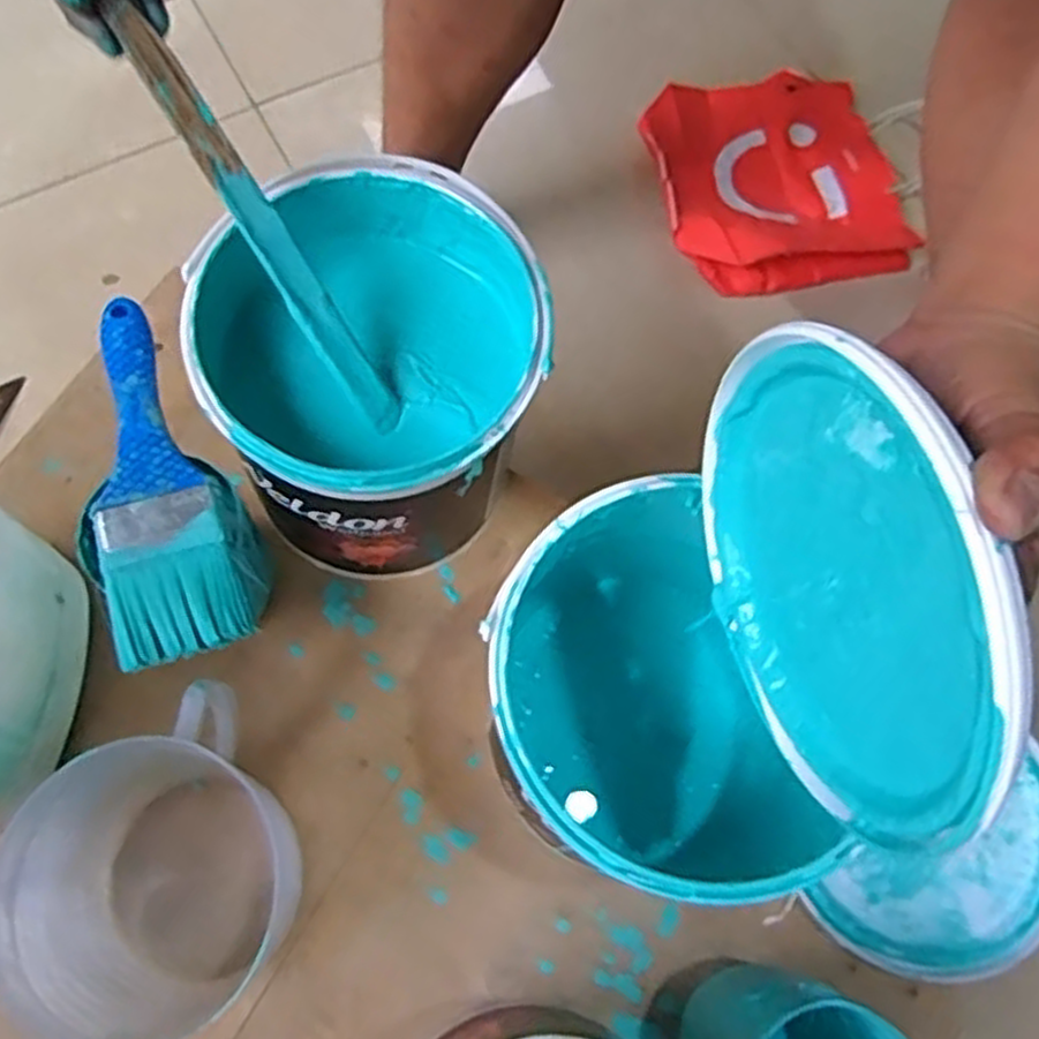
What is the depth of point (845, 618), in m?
0.297
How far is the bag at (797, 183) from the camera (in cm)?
95.6
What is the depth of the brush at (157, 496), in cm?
46.2
